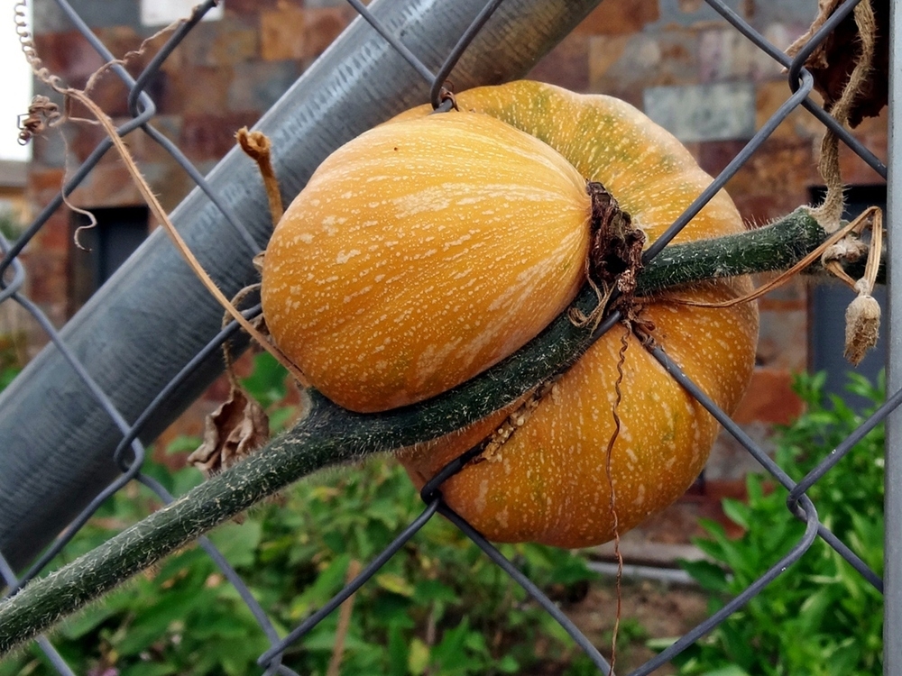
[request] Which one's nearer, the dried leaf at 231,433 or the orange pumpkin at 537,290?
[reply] The orange pumpkin
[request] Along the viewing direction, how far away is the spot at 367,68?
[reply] 299 millimetres
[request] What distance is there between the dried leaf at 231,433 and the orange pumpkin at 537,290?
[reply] 100 millimetres
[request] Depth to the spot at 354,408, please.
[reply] 267 millimetres
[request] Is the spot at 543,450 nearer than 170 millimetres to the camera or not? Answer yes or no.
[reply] No
